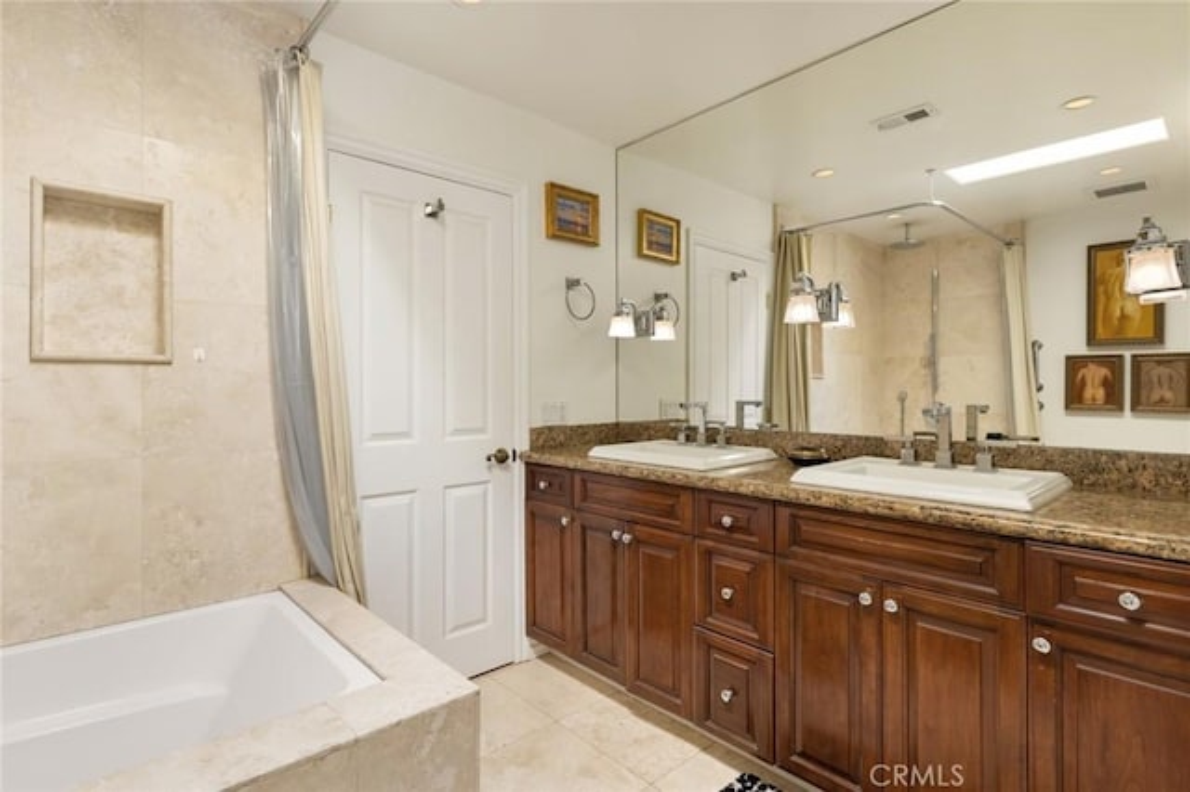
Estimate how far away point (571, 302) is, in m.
2.858
